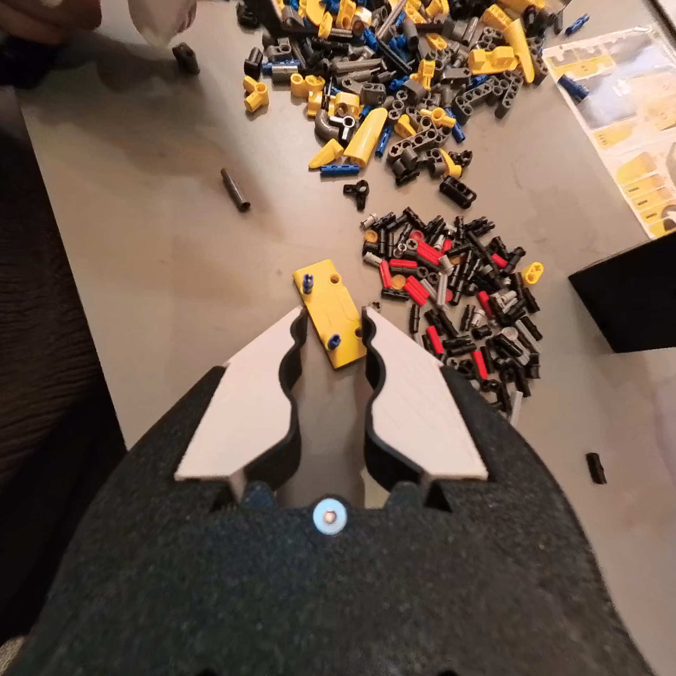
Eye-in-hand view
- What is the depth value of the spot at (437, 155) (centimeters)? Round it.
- 18 centimeters
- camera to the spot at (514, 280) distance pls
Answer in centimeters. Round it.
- 17 centimeters
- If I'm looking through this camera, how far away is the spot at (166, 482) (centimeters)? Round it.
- 6 centimeters
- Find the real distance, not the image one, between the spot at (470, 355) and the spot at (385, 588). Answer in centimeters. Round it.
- 14 centimeters
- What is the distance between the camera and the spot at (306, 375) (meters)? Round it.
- 0.15 meters
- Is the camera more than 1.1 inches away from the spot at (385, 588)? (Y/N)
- Y
